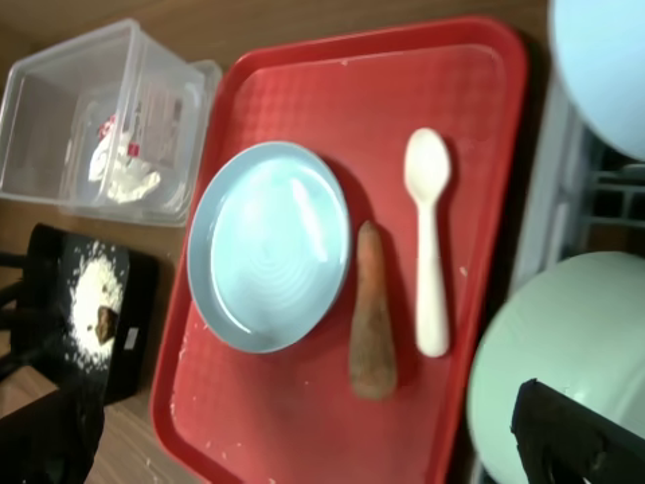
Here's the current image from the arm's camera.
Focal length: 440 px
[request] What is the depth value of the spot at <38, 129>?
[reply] 60.3 centimetres.
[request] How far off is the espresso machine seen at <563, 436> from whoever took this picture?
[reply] No espresso machine visible.
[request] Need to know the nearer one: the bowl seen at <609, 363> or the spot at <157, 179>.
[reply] The bowl seen at <609, 363>.
